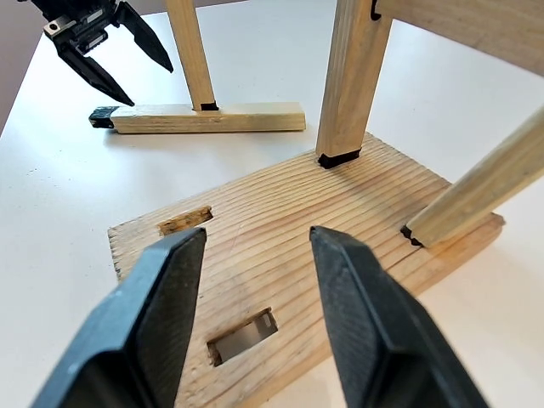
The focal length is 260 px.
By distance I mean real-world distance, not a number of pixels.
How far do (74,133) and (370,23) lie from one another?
0.310m

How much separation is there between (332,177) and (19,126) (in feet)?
1.228

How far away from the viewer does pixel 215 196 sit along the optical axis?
189 mm

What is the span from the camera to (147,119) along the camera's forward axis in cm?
27.2

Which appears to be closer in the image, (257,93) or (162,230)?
(162,230)

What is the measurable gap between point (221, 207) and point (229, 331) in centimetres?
8.3

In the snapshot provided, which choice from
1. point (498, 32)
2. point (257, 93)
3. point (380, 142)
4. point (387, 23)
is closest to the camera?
point (498, 32)

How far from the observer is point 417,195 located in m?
0.181

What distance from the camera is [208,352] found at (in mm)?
121

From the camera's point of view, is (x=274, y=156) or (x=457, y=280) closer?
(x=457, y=280)

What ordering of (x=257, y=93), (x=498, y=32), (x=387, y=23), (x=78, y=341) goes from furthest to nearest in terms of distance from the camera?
1. (x=257, y=93)
2. (x=387, y=23)
3. (x=498, y=32)
4. (x=78, y=341)

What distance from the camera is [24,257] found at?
185mm

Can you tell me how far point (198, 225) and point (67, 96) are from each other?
1.106 feet

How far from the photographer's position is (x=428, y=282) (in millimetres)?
149

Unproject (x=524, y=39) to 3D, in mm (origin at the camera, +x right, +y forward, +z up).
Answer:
(98, 95, 68)

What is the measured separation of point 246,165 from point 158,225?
0.102 meters

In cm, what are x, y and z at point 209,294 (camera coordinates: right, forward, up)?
(-3.1, 13.9, -4.1)

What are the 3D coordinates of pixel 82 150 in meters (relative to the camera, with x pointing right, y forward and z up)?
(-0.192, 0.268, 0.071)

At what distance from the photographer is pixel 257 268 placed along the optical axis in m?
0.148

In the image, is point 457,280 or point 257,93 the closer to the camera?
point 457,280

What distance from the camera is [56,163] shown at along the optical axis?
25.5cm

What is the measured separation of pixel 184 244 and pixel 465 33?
147mm

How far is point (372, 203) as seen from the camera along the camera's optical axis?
17.8cm
